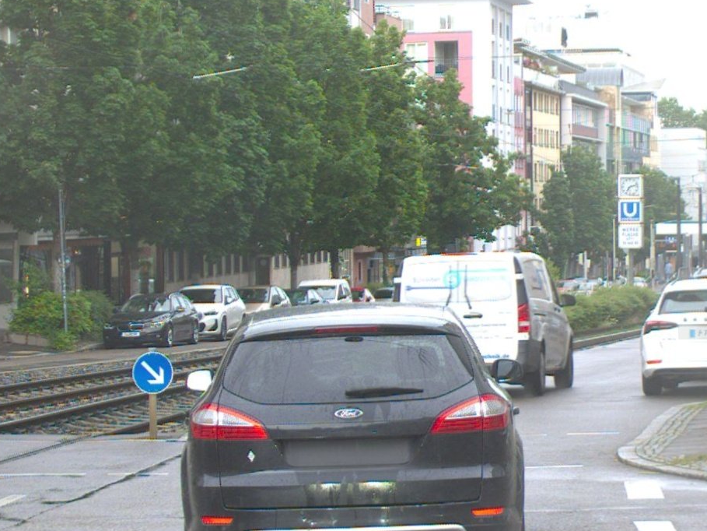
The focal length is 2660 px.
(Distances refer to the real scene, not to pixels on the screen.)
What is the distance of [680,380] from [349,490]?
20271 mm

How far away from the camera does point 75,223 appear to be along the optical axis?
7053 centimetres

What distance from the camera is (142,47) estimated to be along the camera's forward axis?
71238 mm

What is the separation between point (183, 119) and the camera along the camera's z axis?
72222 mm

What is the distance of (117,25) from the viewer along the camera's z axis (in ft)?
230

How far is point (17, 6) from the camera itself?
256ft

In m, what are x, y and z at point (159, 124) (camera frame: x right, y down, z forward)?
(-5.19, -3.76, 71.46)

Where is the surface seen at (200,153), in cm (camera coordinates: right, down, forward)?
(-446, -323, 7767)

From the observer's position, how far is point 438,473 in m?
13.0

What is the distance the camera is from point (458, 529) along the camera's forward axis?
13.1m

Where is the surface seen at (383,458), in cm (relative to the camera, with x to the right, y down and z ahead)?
(15, 93, 1294)

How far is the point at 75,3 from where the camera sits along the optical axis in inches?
2737

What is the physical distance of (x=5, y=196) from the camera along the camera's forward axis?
231 ft
